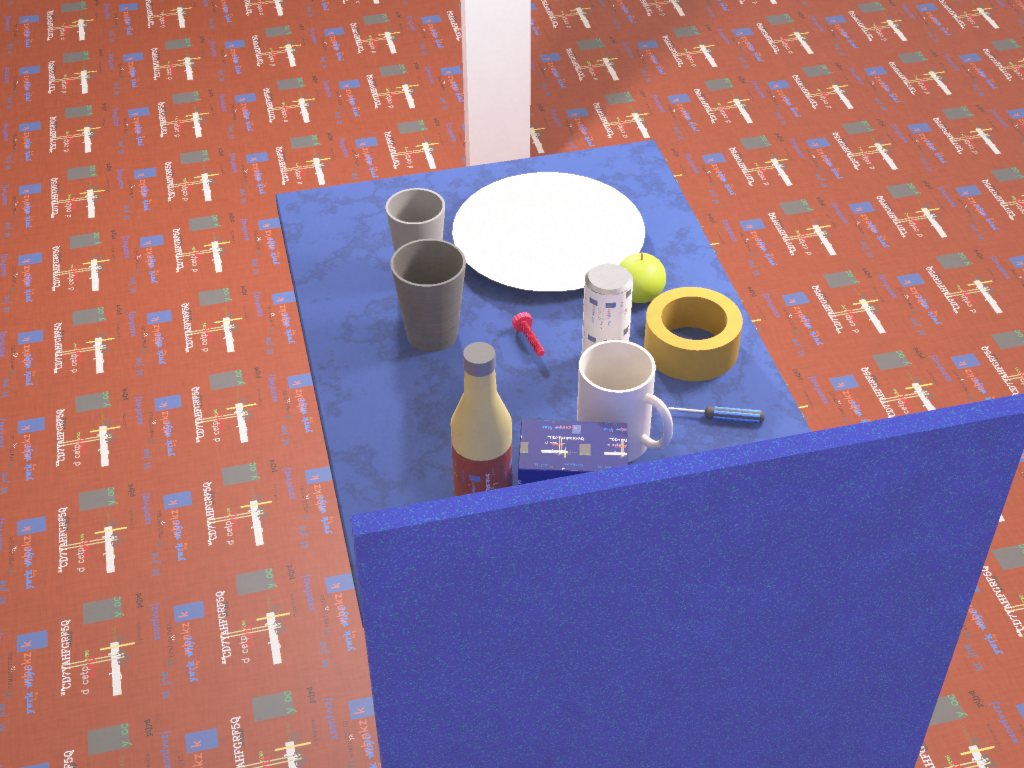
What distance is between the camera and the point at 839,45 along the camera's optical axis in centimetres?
358.8

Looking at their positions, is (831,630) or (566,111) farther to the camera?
(566,111)

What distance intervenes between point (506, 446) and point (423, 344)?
0.306 metres

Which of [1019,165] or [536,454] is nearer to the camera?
[536,454]

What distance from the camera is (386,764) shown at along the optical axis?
4.220 ft

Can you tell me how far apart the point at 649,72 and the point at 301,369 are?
1.257 m

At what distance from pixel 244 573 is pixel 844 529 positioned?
1416mm

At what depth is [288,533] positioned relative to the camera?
2477mm

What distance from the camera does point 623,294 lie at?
1.597 metres

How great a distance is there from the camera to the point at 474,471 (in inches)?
56.99

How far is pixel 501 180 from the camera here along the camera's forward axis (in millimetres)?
1928

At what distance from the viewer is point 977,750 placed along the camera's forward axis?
85.42 inches

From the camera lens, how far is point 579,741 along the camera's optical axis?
1.335 meters

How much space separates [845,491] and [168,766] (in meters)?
1.337

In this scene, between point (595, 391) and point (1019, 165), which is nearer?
point (595, 391)

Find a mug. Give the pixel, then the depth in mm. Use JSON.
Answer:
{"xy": [622, 406], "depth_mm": 1528}

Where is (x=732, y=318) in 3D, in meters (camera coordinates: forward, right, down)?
(1.686, 0.253, -0.075)

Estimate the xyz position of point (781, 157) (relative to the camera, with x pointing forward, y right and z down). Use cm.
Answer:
(325.2, 59.7, -50.1)
